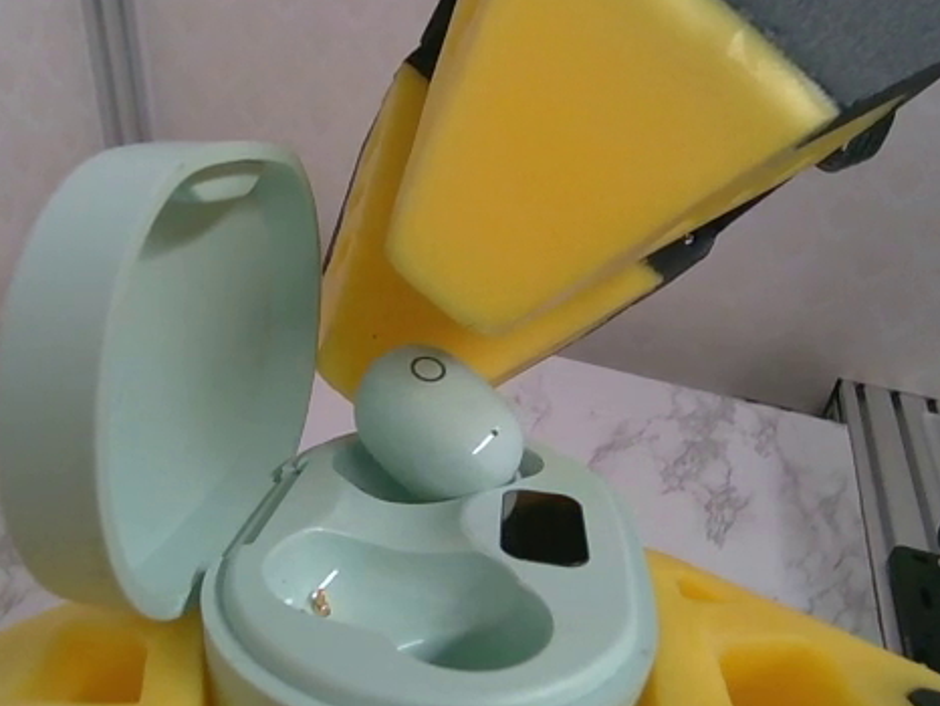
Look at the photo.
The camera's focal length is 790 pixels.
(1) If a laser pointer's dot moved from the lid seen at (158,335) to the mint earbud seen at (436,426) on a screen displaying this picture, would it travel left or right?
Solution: Right
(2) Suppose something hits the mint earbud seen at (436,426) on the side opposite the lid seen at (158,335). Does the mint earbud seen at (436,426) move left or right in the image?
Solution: Left
